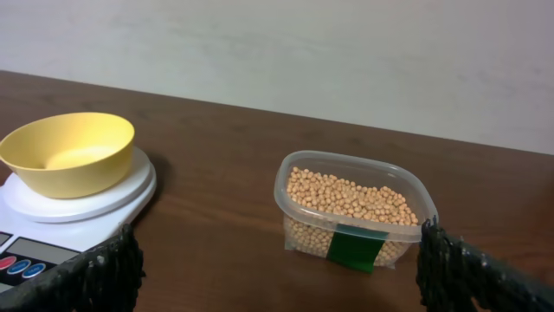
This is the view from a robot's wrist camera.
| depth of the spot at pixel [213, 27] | 0.538 m. |
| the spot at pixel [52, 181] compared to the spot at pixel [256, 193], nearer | The spot at pixel [52, 181]. |
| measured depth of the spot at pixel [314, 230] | 0.260 m. |
